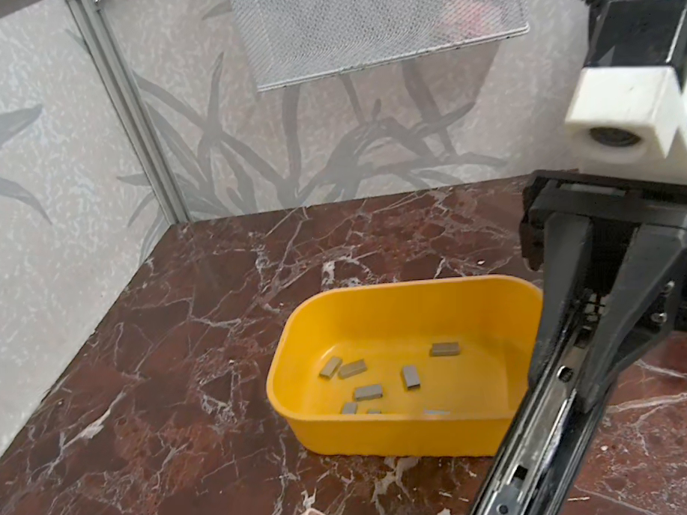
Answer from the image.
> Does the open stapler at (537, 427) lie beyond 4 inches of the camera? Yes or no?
Yes.
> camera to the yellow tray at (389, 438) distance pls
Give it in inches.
15.5 inches.
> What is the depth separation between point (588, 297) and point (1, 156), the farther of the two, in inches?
15.3 inches.
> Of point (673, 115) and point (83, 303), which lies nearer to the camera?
Point (673, 115).
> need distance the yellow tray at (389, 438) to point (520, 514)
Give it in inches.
8.2 inches.
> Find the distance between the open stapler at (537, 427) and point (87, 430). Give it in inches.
19.8 inches.
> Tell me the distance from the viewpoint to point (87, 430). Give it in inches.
21.0 inches.
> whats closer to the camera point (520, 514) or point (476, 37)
Point (520, 514).
